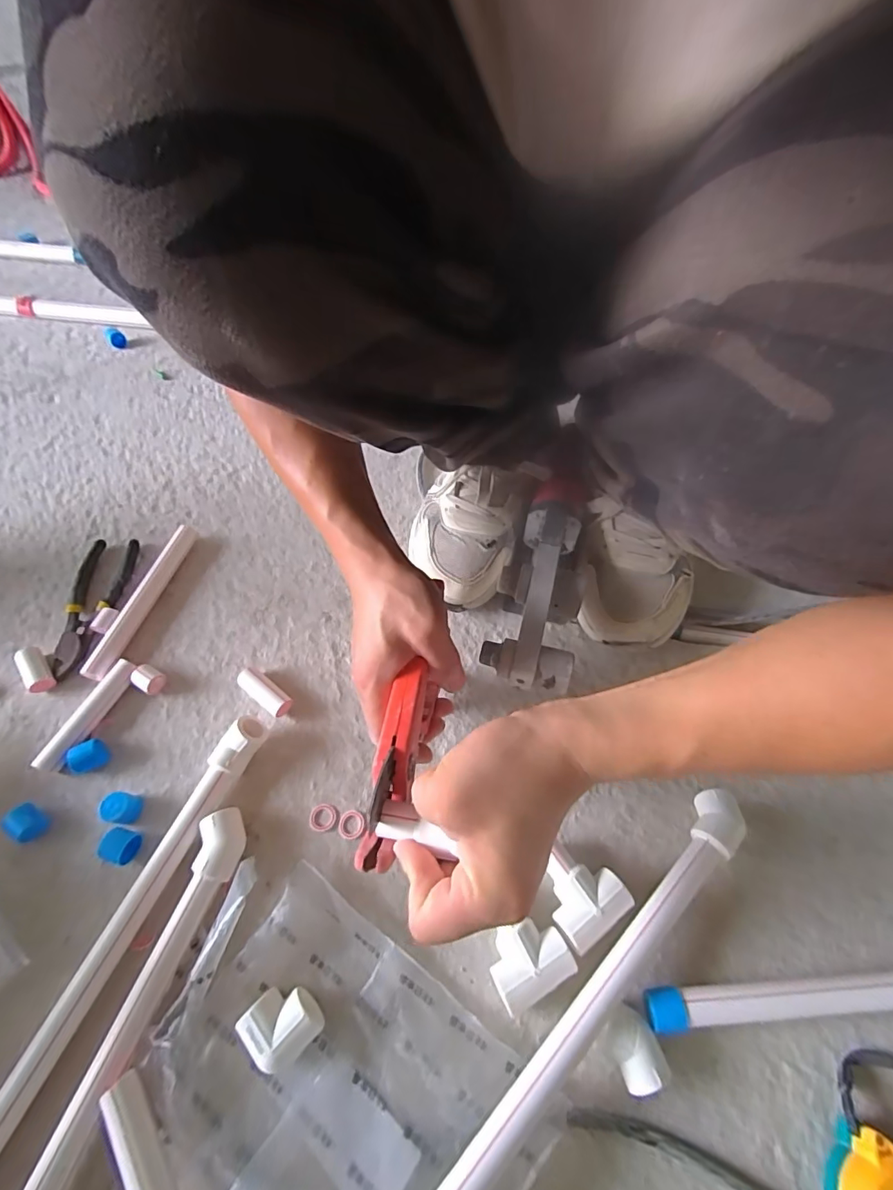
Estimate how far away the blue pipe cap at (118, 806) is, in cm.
38.9
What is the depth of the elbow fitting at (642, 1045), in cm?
31.1
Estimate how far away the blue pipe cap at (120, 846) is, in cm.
37.4
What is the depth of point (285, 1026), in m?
0.30
